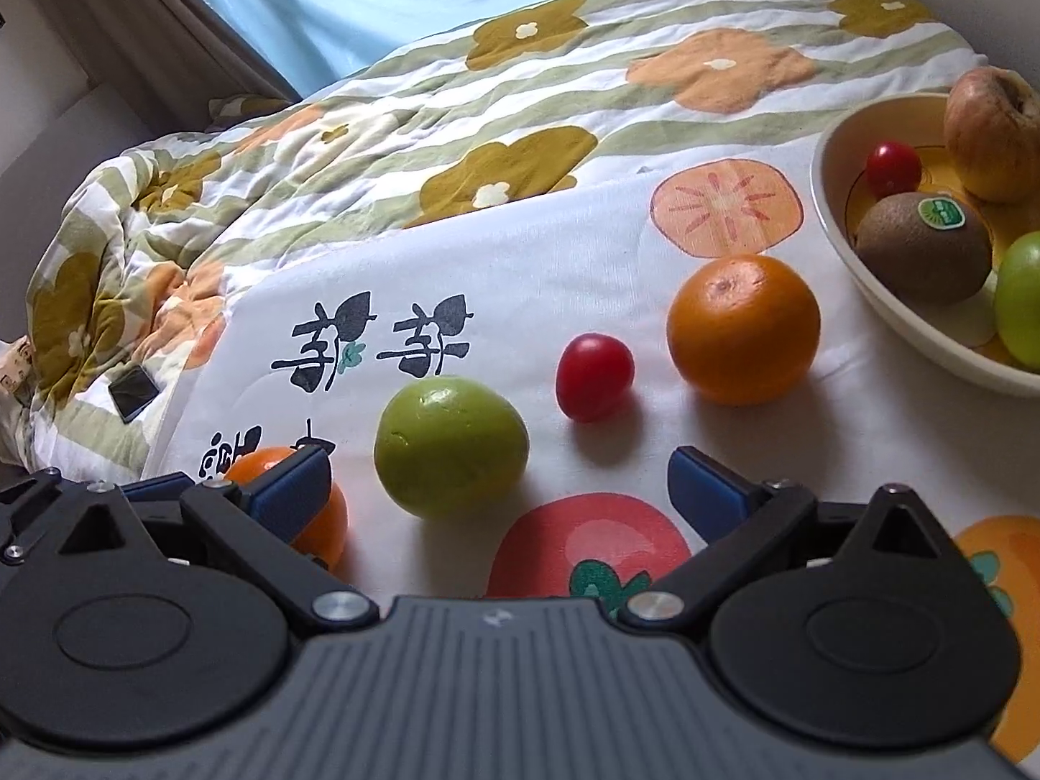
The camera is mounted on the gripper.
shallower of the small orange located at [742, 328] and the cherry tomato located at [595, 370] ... the small orange
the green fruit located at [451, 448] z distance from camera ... 0.177m
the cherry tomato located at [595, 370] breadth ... 0.029m
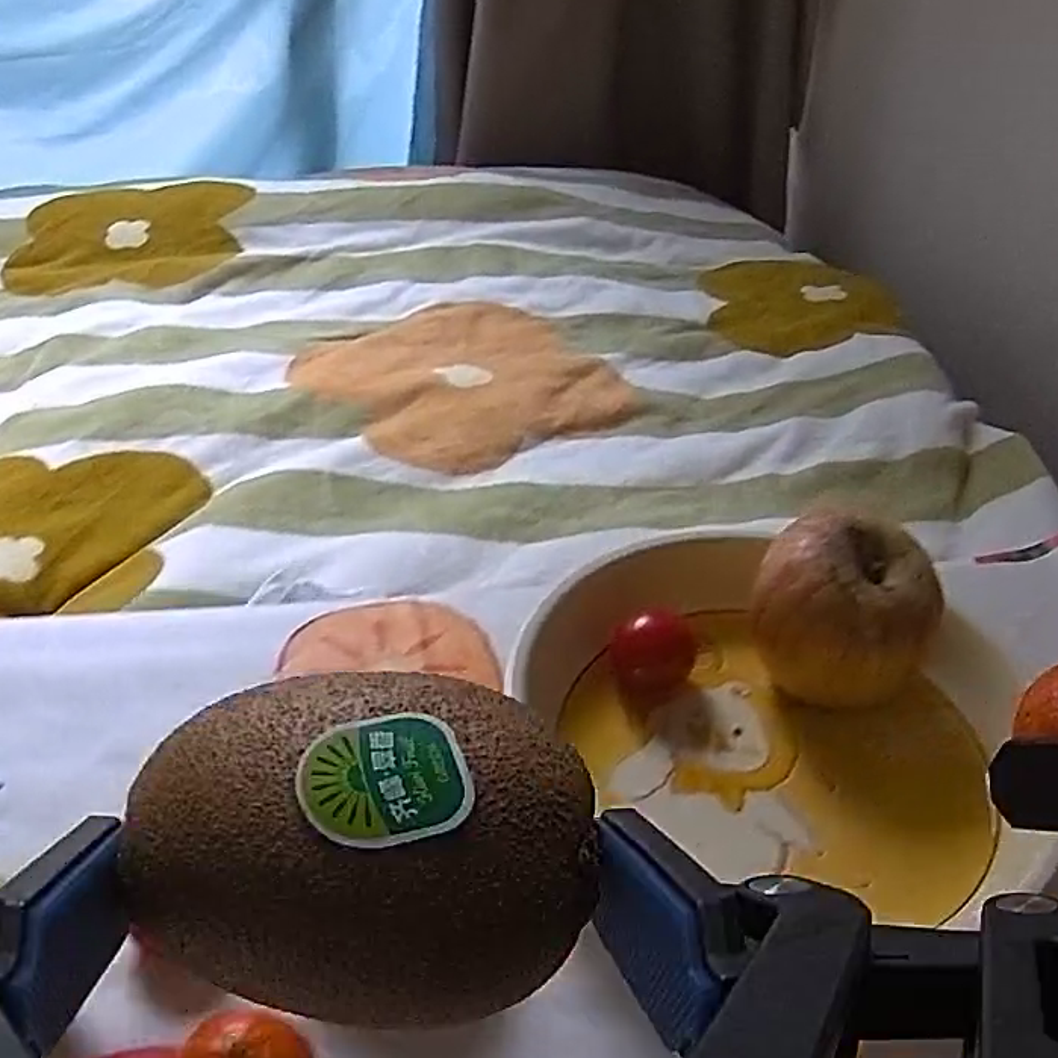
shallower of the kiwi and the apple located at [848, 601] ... the kiwi
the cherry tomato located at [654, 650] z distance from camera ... 0.386m
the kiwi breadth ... 0.057m
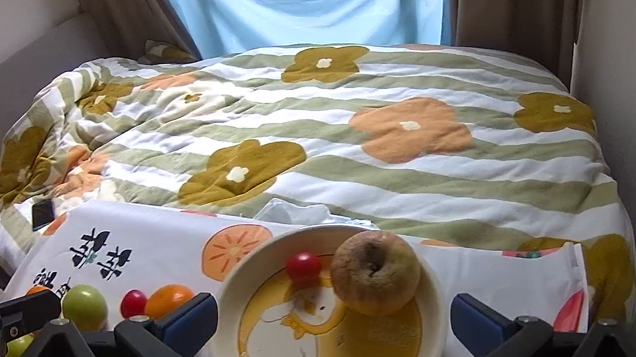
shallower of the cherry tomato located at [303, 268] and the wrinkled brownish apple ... the wrinkled brownish apple
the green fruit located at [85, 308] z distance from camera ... 0.310m
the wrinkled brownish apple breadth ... 0.069m
